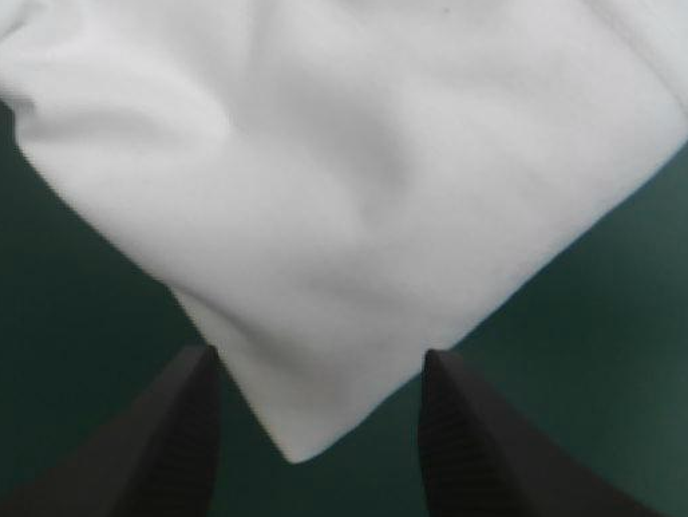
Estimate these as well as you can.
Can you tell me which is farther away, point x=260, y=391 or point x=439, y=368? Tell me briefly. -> I'd go with point x=260, y=391.
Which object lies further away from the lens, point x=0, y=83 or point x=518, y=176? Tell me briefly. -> Point x=0, y=83 is deeper.
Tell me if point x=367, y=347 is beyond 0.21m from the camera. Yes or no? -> no
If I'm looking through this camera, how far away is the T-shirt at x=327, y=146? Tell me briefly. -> Depth: 0.152m.
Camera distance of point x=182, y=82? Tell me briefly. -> Depth: 0.159m.
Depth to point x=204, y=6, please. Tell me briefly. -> Depth: 0.154m.
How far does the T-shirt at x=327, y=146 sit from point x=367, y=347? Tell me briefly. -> About 0.050m, straight-line.
